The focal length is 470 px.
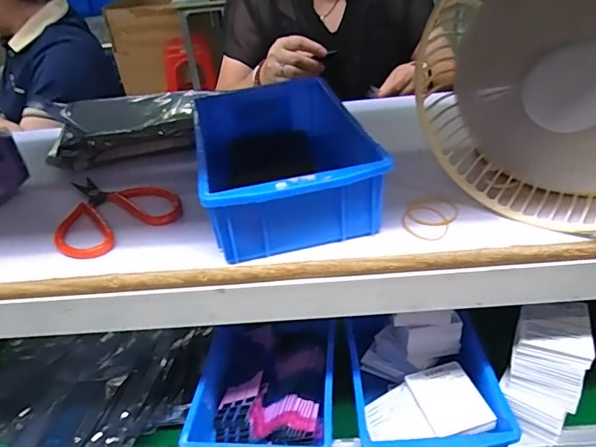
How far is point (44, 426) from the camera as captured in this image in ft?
1.58

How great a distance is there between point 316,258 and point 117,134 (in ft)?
0.90

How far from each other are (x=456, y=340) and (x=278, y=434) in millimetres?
201

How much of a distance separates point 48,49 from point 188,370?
0.75m

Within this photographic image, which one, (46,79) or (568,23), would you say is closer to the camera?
(568,23)

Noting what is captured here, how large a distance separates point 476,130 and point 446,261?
0.11 meters

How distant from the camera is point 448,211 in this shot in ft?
1.22

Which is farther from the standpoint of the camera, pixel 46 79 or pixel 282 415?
pixel 46 79

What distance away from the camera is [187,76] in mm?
2706

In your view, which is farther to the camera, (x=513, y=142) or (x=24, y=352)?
(x=24, y=352)

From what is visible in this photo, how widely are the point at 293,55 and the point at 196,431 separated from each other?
0.52 metres

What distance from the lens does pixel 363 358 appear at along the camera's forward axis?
0.53 meters

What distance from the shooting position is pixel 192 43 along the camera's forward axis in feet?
8.20

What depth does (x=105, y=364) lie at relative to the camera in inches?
21.23

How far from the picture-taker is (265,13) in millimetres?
910

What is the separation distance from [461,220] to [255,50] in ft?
2.26

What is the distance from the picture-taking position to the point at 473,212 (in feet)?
1.21

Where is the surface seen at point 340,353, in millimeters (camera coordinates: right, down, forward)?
(46, 140, 509)

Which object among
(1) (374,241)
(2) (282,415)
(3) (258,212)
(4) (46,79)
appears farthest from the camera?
(4) (46,79)

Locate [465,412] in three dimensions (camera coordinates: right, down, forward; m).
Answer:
(0.153, 0.172, 0.432)

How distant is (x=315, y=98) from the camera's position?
18.34 inches

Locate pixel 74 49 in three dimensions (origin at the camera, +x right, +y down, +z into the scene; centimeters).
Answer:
(-46.3, -36.0, 98.0)

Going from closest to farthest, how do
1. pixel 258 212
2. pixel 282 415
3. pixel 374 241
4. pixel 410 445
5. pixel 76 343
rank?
pixel 258 212 → pixel 374 241 → pixel 410 445 → pixel 282 415 → pixel 76 343
